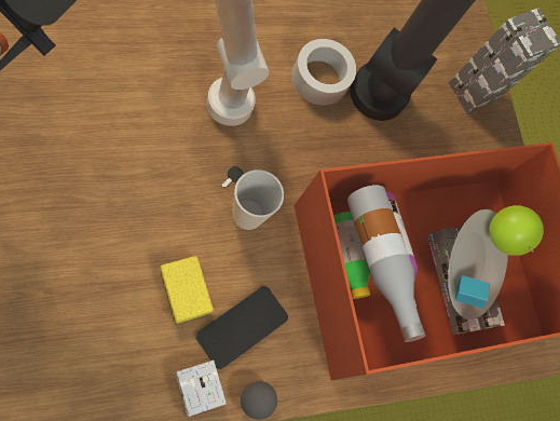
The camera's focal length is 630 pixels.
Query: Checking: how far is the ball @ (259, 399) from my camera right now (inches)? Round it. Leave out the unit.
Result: 36
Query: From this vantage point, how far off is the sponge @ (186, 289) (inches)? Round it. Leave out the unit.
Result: 38
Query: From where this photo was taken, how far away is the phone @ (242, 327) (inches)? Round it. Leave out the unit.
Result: 39
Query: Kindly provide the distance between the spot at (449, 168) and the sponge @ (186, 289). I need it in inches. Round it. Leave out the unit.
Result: 19
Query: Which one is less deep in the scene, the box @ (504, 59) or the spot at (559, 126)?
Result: box @ (504, 59)
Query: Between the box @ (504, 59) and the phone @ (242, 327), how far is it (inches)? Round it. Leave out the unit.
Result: 25
